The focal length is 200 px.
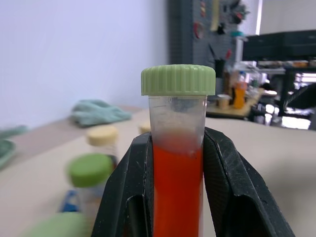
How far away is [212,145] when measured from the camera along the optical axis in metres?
0.08

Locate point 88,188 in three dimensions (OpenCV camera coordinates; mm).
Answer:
(-52, 52, 145)

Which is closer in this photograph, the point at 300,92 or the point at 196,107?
the point at 196,107

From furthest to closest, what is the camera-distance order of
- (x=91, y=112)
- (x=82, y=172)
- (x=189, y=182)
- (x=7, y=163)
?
(x=91, y=112), (x=7, y=163), (x=82, y=172), (x=189, y=182)

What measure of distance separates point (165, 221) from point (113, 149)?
5.60 inches

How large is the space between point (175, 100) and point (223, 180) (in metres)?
0.03

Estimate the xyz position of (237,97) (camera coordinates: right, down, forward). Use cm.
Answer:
(48.9, -13.2, 119.0)

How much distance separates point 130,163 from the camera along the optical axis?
0.227 ft

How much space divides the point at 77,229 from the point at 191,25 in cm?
103.0

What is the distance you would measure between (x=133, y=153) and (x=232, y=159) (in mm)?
36

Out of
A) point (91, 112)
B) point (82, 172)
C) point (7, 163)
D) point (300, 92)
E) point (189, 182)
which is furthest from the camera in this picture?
point (91, 112)

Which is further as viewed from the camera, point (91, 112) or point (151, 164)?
point (91, 112)

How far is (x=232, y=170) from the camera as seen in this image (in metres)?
0.06

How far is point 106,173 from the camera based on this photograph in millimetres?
155

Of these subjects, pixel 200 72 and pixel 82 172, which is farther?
pixel 82 172

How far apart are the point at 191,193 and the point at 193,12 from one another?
1.03m

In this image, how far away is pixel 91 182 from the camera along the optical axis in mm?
144

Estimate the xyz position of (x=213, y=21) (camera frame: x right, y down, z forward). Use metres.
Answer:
(0.332, -0.582, 1.143)

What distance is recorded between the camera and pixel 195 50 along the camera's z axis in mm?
1036

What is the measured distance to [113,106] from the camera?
2.117ft

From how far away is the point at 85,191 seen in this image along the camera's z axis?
0.15 m

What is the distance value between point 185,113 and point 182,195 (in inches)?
1.43

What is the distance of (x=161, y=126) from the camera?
0.08 metres
